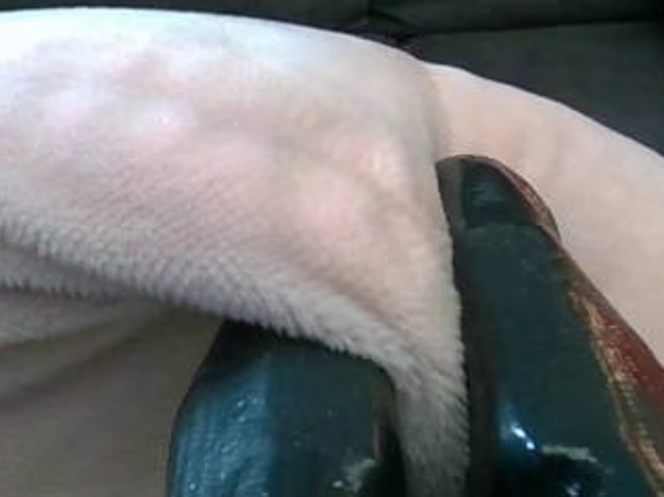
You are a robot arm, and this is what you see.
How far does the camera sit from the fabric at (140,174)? 65 mm
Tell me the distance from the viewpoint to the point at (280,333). 61 mm
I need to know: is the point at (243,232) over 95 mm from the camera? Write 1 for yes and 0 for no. 0
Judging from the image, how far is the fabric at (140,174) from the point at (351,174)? 17 mm
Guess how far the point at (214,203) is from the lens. 63 mm
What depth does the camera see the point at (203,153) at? 66 mm
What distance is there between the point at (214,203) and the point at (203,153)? 5 mm
